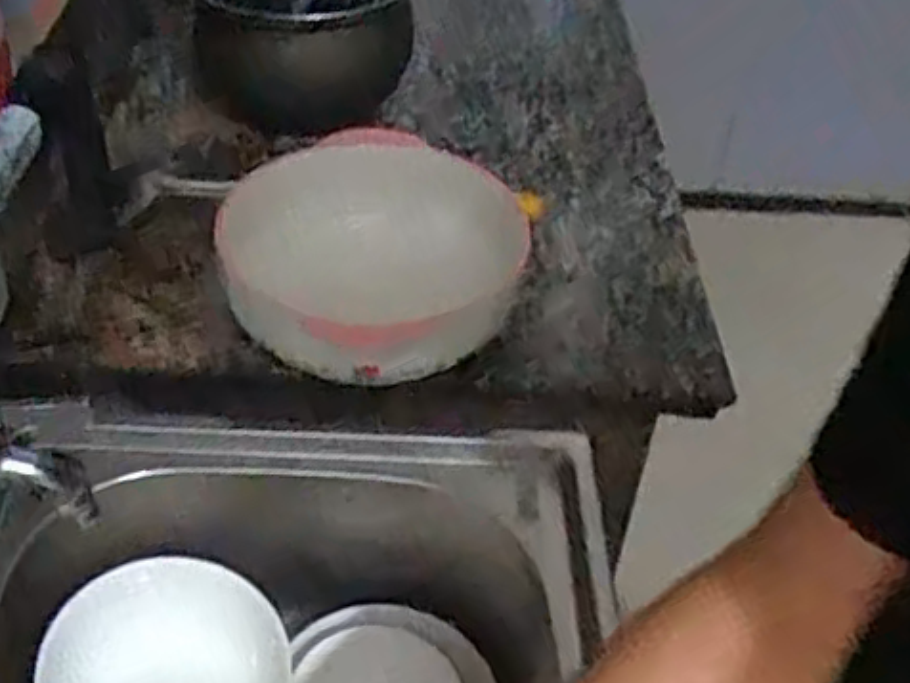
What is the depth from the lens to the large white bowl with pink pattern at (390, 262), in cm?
72.9
